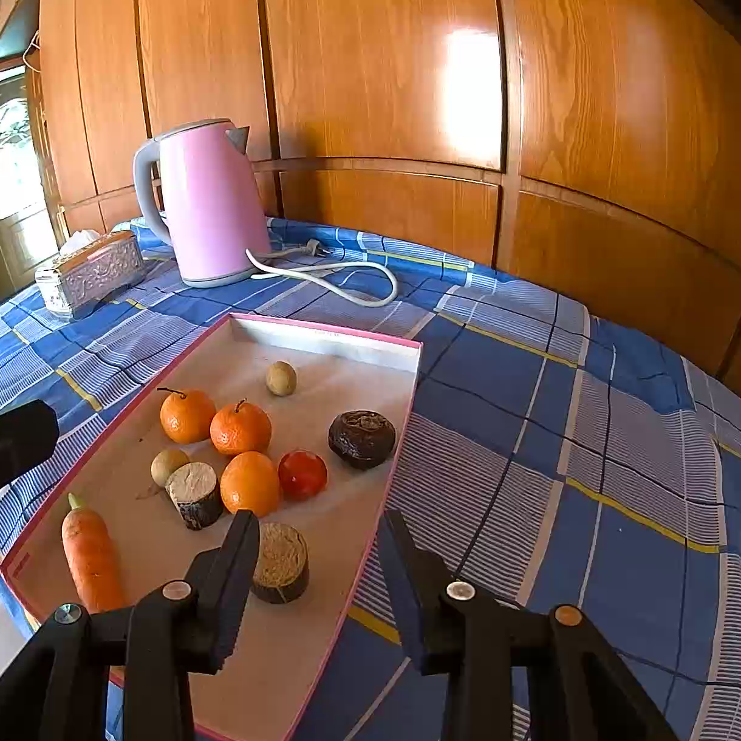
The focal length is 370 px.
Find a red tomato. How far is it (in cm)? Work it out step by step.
Pixel: (303, 474)
Edge pixels: (297, 449), (308, 499)
Size in the image = √((308 - 297)² + (499 - 449)²) = 51 px
Physical size ≈ 3.0 cm
Depth = focal length · physical size / size in the image = 370 · 3.0 / 51 = 21.8 cm
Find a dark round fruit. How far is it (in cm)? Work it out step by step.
Pixel: (362, 438)
Edge pixels: (342, 460), (381, 414)
Size in the image = √((381 - 342)² + (460 - 414)²) = 60 px
Physical size ≈ 4.0 cm
Depth = focal length · physical size / size in the image = 370 · 4.0 / 60 = 24.7 cm
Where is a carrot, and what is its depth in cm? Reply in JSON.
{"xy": [92, 558], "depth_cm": 16.2}
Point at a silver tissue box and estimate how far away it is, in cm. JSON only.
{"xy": [92, 276], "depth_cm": 48.7}
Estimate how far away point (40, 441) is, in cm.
8.6
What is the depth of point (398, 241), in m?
0.503
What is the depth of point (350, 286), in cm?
45.3
